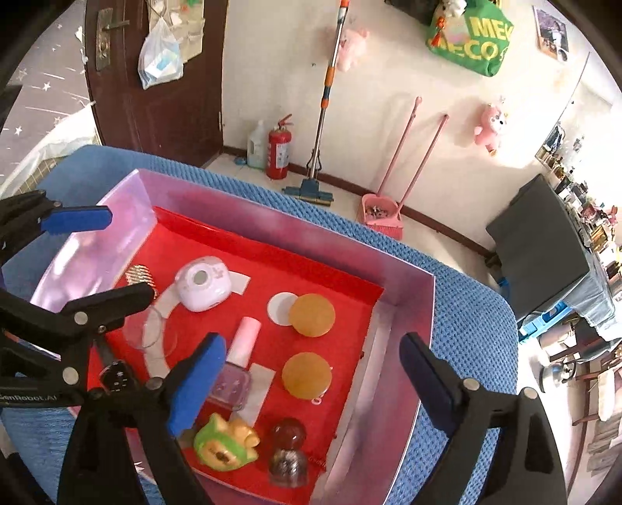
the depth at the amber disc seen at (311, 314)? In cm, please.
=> 19.6cm
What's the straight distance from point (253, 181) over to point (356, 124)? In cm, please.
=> 68.1cm
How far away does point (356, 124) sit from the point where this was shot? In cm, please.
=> 104.0cm
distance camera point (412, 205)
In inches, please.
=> 52.0in
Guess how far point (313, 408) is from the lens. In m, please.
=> 0.173m
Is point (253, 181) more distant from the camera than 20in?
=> Yep
